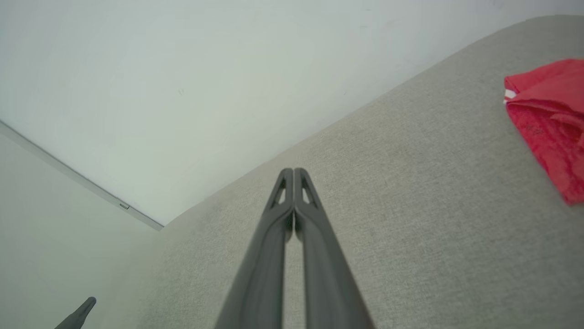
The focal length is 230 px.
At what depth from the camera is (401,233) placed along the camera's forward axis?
0.210m

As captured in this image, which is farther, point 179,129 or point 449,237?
point 179,129

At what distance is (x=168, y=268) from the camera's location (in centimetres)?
45.6

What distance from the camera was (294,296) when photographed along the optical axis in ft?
0.761

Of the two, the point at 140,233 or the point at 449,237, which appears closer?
the point at 449,237

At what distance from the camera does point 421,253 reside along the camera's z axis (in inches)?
7.47

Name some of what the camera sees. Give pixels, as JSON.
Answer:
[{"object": "garment", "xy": [550, 119]}]

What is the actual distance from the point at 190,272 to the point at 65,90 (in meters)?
0.774

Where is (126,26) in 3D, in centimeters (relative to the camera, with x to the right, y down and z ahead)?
(-43.4, -35.6, 56.8)

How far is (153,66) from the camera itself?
0.623m

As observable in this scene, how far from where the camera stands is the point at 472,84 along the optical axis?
0.290 m

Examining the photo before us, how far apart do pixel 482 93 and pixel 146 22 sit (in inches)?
28.70

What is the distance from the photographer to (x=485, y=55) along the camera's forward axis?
324 mm

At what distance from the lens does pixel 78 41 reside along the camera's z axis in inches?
23.58

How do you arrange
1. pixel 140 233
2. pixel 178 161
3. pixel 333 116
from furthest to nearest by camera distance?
pixel 140 233 > pixel 178 161 > pixel 333 116

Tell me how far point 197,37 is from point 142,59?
186mm

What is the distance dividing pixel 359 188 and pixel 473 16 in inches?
20.61

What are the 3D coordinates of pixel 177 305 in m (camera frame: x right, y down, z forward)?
(-0.181, 0.230, 0.347)
